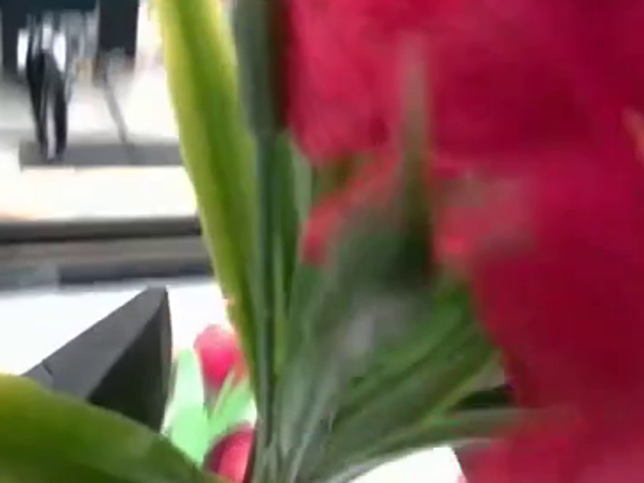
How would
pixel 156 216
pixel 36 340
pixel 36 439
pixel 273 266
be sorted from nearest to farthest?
pixel 36 439 → pixel 273 266 → pixel 36 340 → pixel 156 216

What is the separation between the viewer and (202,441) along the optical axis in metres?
0.26

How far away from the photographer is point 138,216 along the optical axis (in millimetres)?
437

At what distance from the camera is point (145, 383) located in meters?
0.09

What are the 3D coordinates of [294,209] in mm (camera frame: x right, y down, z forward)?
(-4, -4, 74)

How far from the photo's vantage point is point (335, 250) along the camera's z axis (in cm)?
7.2

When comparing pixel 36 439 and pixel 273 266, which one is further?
pixel 273 266

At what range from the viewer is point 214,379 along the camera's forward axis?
29.3cm

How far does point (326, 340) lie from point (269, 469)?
20 millimetres

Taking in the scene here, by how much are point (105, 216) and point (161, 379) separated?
1.189 ft

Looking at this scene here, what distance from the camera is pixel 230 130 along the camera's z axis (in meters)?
0.07

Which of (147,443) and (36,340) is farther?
(36,340)

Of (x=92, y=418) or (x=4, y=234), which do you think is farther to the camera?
(x=4, y=234)

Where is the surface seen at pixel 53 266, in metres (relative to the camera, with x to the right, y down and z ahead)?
(-0.183, 0.017, 0.371)

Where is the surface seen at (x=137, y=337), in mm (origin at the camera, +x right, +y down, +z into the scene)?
(-27, 14, 81)

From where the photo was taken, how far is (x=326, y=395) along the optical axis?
75mm

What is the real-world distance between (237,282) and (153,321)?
2.0 centimetres

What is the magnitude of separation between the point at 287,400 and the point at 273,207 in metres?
0.03

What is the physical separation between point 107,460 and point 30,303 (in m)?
0.34

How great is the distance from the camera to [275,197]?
74mm

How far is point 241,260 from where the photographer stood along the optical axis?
0.07 meters

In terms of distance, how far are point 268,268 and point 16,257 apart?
35.4 centimetres

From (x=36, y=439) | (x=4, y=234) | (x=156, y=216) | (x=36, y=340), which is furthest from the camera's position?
(x=156, y=216)
